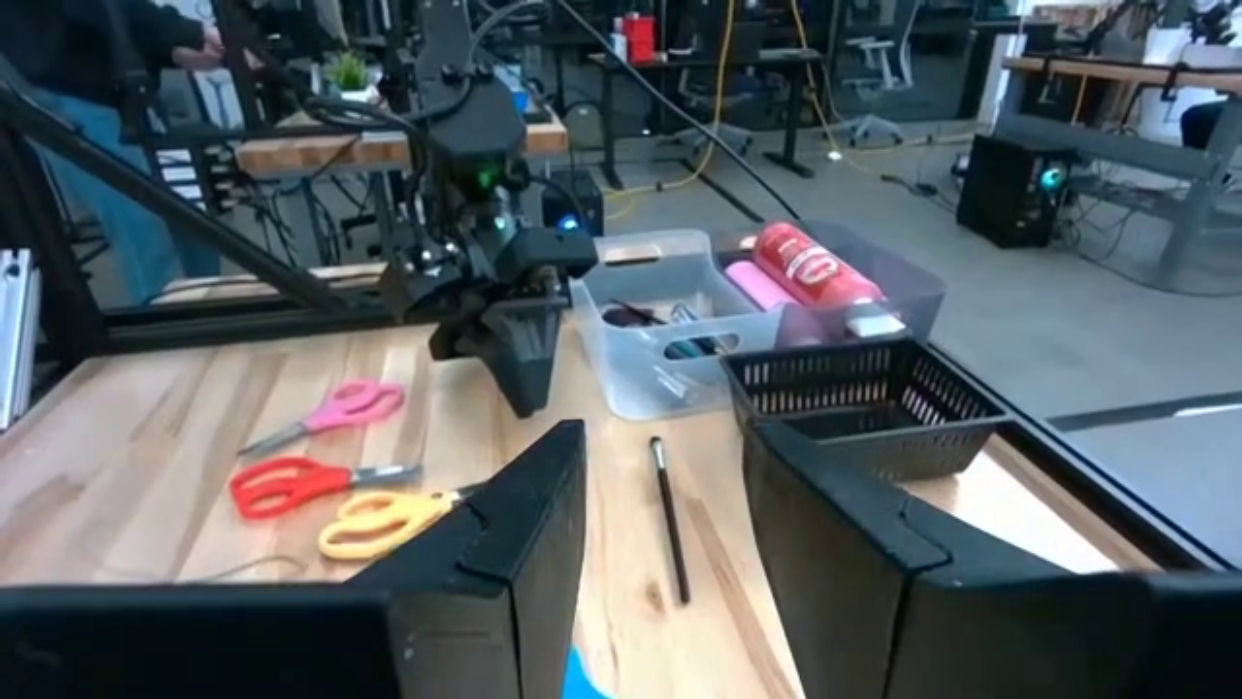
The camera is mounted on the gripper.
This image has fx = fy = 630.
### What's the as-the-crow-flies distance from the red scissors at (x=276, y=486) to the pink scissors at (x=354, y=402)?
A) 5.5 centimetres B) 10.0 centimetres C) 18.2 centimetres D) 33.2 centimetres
B) 10.0 centimetres

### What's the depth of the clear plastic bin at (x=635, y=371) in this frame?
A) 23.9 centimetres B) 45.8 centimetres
B) 45.8 centimetres

